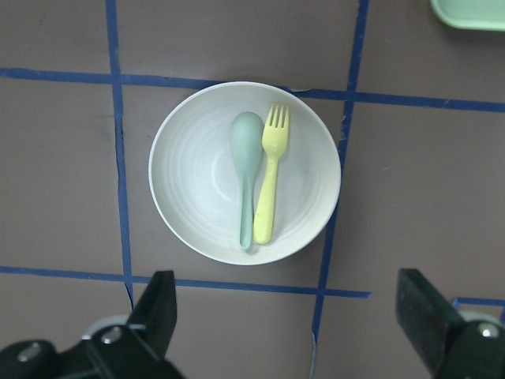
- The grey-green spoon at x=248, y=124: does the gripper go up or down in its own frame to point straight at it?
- Up
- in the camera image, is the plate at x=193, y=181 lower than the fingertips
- No
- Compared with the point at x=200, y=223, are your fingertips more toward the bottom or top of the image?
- Bottom
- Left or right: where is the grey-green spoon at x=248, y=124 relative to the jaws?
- Left
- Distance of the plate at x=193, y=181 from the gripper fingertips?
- 26.6 cm
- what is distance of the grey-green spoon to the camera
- 38.2 cm
